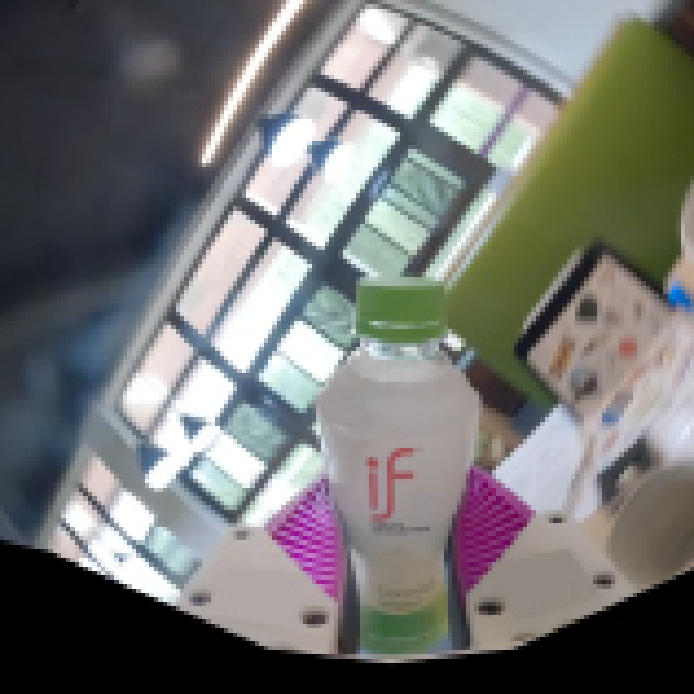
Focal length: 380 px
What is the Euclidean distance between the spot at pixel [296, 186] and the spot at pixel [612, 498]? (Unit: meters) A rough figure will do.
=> 3.3 m
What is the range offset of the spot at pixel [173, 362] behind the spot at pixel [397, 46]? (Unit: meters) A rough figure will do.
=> 1.1 m
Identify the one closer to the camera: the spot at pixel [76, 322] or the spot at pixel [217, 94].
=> the spot at pixel [217, 94]
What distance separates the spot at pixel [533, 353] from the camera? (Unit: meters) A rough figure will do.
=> 0.6 m
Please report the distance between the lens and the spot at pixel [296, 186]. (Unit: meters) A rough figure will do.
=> 3.2 m
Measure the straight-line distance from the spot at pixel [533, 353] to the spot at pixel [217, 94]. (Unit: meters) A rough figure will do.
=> 2.9 m
